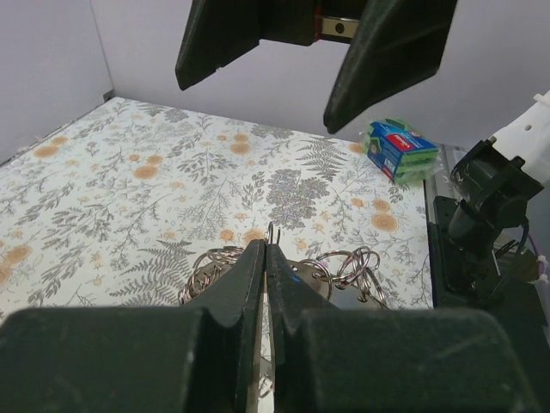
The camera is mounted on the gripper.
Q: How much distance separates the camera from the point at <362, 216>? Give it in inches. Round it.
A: 21
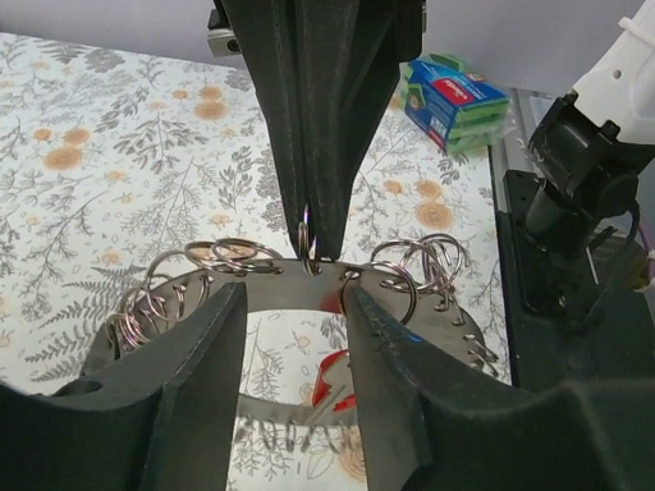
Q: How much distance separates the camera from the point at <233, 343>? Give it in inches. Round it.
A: 5
